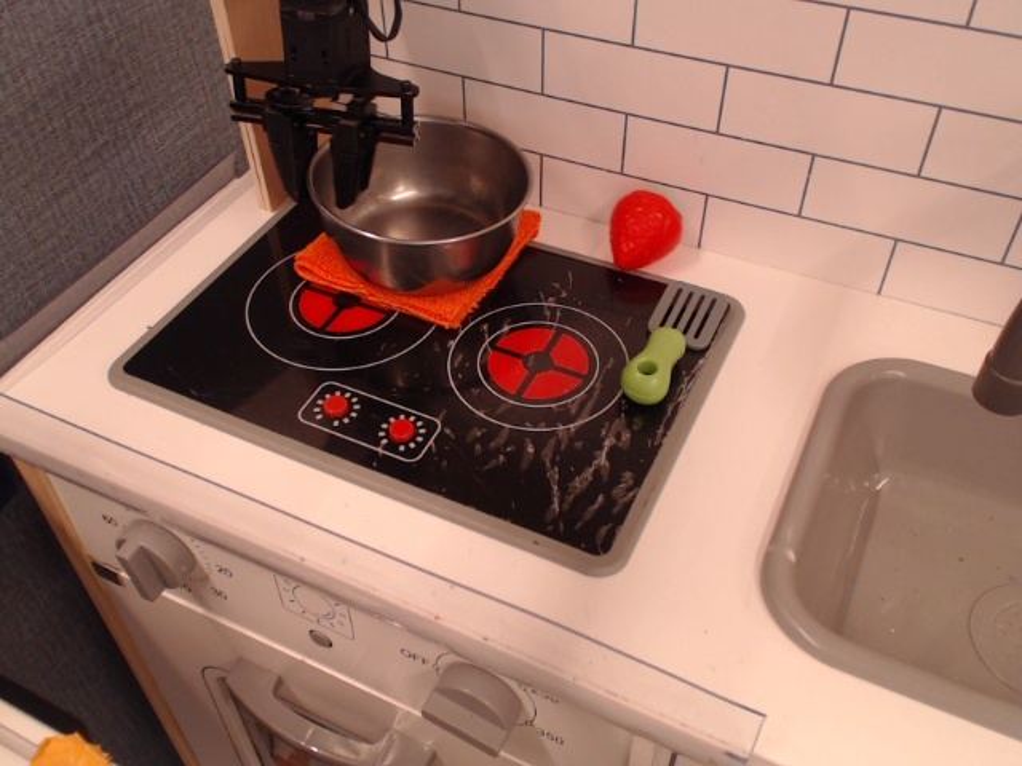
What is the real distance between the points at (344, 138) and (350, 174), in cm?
2.0
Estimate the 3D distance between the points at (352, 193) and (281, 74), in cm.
6.9
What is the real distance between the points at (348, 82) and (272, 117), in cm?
4.4
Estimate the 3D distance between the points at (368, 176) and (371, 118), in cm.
3.8
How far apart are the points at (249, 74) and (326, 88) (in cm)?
4.4
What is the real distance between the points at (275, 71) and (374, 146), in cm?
6.2
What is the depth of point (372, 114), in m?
0.502
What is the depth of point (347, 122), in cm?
48.9
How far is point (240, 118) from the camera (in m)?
0.514
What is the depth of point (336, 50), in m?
0.473
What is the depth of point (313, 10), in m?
0.462
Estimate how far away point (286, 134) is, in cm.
50.1
